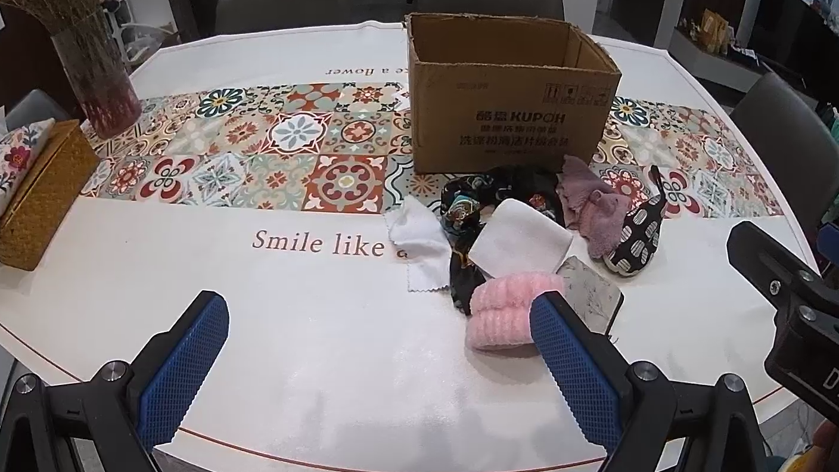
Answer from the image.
With the camera held level facing north, which way from centre lies the black-and-white spotted mitt, west or east?
east

Should someone behind the camera, looking the same way, grab the black-and-white spotted mitt with their left or right hand if they want to reach across their body?
left

